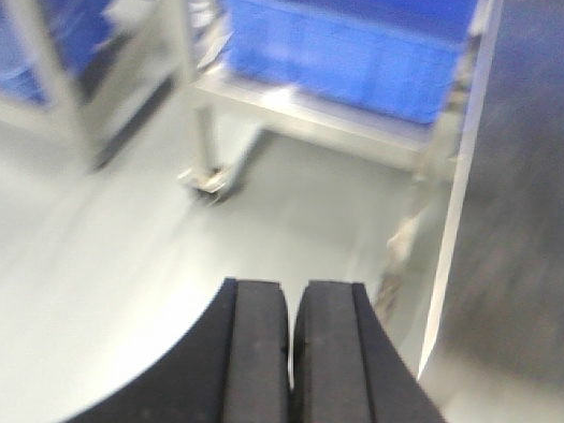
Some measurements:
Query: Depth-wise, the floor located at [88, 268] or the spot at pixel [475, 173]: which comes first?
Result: The spot at pixel [475, 173]
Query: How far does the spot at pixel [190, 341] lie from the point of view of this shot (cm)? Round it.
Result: 9 centimeters
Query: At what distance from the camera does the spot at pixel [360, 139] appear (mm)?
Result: 930 millimeters
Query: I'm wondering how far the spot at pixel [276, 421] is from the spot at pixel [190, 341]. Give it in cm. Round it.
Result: 2 centimeters
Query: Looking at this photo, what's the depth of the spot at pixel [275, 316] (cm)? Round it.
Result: 10 centimeters
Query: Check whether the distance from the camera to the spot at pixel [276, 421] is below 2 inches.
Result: No
